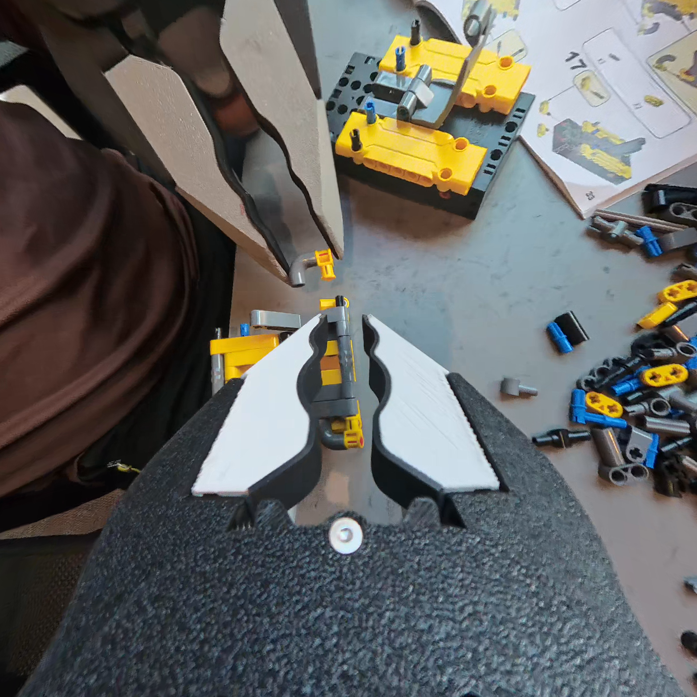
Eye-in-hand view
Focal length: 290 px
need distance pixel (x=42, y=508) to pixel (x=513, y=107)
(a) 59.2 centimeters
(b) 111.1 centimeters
a
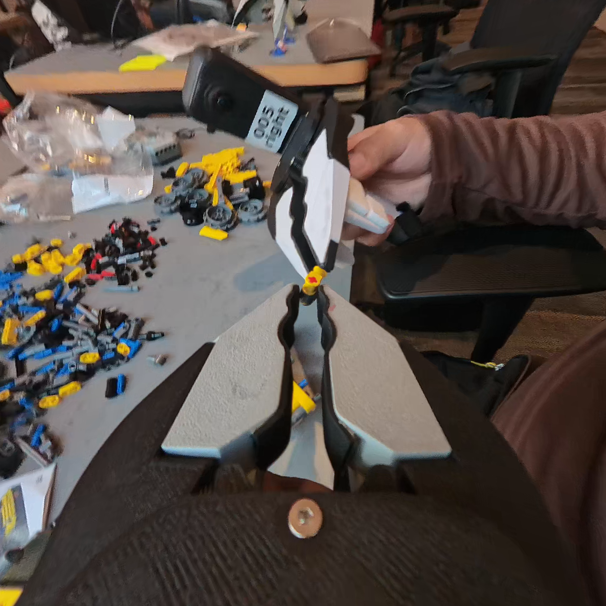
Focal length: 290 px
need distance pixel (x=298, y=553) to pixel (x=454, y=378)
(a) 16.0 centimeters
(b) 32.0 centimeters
b
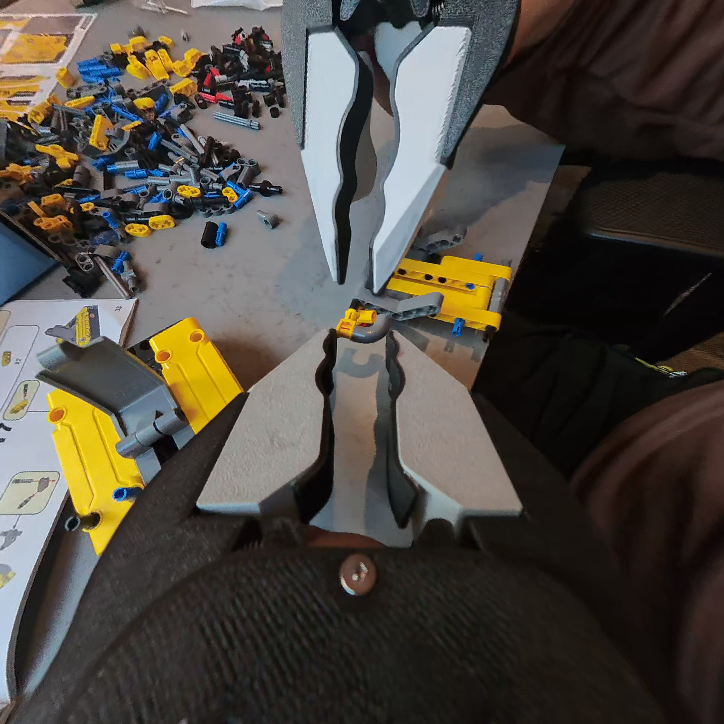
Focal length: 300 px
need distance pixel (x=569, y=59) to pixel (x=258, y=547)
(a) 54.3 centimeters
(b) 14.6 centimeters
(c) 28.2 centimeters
c
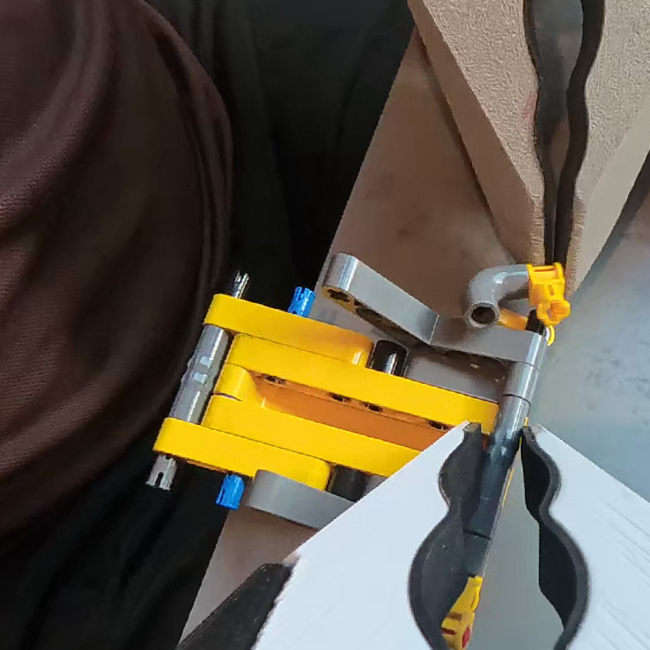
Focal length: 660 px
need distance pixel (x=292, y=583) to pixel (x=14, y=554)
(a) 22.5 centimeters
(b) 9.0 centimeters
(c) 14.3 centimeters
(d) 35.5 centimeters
a
